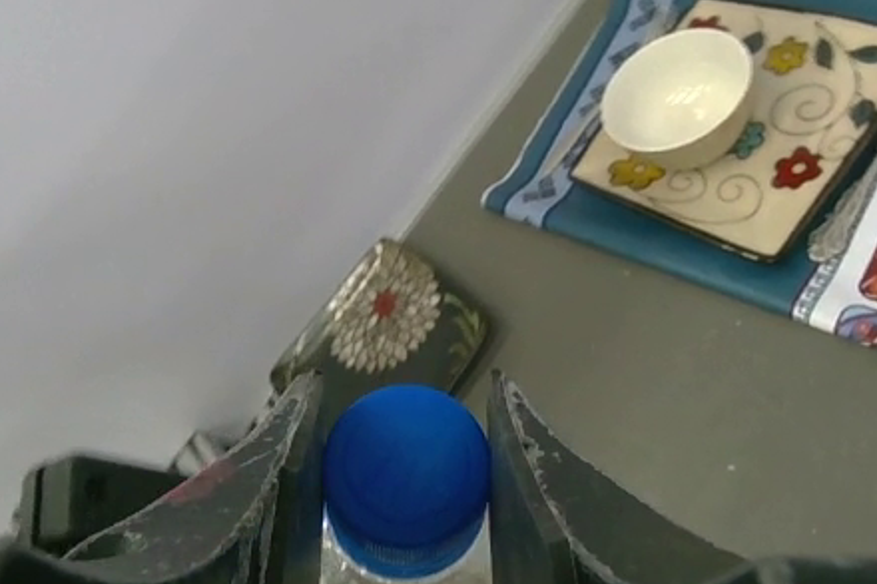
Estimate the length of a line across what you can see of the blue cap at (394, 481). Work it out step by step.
Physical size ≈ 2.0 cm
Edge pixels: (323, 481), (489, 481)
Apparent size = 489 - 323 = 166 px
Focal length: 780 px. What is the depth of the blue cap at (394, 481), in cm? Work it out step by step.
Depth = focal length * physical size / apparent size = 780 * 2.0 / 166 = 9.4 cm
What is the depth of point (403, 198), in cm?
87.6
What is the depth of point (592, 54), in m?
0.78
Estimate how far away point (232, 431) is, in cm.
86.6
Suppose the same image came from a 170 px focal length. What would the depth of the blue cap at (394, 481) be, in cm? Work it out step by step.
Depth = focal length * physical size / apparent size = 170 * 2.0 / 166 = 2.0 cm
